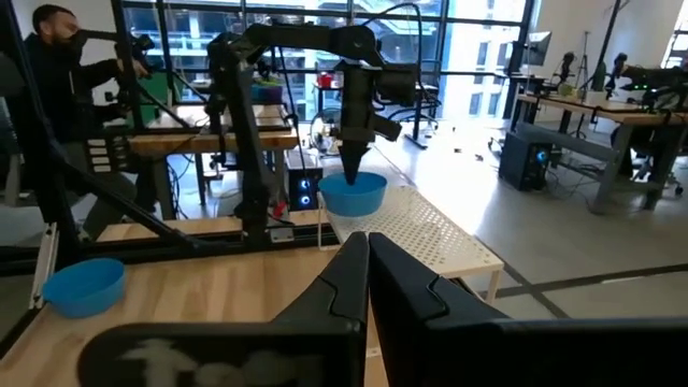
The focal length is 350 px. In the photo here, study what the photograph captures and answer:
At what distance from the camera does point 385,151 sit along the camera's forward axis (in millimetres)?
4567

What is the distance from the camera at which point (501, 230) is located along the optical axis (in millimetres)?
2673

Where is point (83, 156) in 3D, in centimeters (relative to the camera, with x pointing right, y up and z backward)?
(-123.8, 16.4, -165.7)

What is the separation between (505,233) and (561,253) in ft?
1.255

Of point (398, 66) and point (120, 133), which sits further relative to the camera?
point (120, 133)

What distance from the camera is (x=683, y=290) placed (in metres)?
2.045

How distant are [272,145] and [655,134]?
320.2 cm

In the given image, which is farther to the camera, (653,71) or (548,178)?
(548,178)

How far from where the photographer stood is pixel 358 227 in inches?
23.97

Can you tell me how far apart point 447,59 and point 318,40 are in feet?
16.333

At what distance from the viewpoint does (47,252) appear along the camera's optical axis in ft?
2.062

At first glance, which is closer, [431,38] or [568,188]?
[568,188]

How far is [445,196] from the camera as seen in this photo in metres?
3.279

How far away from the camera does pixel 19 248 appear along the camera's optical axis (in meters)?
0.724

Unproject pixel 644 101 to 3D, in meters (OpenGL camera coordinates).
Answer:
(2.522, 0.742, -2.885)

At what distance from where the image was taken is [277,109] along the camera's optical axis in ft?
7.050

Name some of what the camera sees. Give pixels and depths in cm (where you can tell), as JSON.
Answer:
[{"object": "shelf", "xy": [424, 219], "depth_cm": 64.2}, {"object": "person", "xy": [59, 59]}]

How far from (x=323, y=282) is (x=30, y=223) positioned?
321.5 cm
